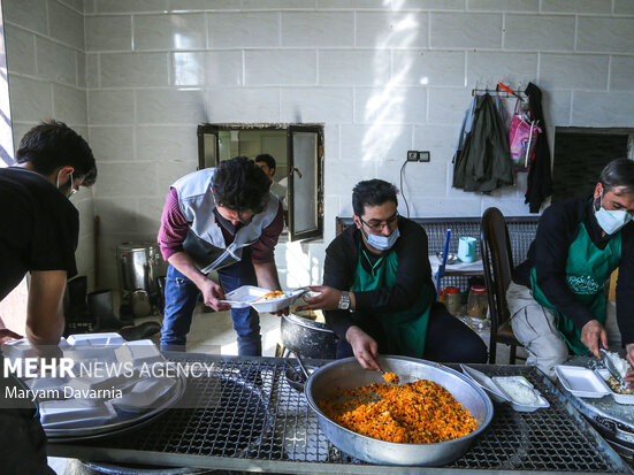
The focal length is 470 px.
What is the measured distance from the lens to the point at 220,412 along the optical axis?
120cm

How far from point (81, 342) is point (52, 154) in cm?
54

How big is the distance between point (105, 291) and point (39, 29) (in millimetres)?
2034

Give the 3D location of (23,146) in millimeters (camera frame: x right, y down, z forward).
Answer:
(-822, -255, 1337)

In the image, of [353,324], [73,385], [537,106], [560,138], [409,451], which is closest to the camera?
[409,451]

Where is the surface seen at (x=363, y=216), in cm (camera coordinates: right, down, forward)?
(18, -8, 189)

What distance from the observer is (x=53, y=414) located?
1.08 m

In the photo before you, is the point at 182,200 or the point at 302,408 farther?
the point at 182,200

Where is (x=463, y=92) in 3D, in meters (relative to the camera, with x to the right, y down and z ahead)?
(1.28, -1.27, 4.14)

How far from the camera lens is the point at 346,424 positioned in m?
1.11

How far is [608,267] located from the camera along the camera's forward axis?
6.59 feet

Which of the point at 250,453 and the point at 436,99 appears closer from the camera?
the point at 250,453

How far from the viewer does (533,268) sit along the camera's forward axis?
223 centimetres

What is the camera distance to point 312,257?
14.4 ft

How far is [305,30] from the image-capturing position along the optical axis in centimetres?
408

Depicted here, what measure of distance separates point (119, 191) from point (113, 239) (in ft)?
1.49

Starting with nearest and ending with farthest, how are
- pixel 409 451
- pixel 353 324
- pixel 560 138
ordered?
pixel 409 451 < pixel 353 324 < pixel 560 138

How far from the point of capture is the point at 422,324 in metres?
1.99

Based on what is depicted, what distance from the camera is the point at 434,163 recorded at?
4.25m

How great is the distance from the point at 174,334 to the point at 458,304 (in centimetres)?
244

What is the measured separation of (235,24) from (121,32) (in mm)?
1013

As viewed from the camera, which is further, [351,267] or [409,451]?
[351,267]

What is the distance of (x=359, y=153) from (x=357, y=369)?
3088 millimetres
